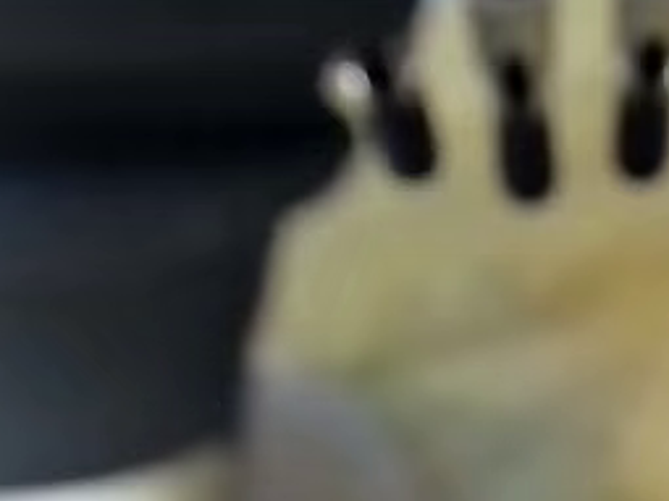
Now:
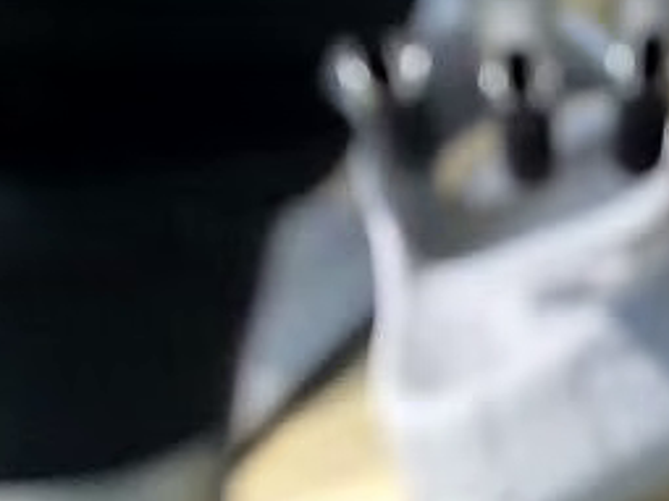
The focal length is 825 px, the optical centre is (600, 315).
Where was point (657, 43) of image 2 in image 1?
on the gripper
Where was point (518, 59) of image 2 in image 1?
on the gripper
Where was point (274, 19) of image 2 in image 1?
on the gripper
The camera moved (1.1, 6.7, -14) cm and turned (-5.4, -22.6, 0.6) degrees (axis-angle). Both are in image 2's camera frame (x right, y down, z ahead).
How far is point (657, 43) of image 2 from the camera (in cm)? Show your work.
Same point in image 1: it moves with the camera, so can't triangulate
Depth by eye ≈ 11.9 cm
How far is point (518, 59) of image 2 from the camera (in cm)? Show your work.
Same point in image 1: it moves with the camera, so can't triangulate
Depth by eye ≈ 12.4 cm
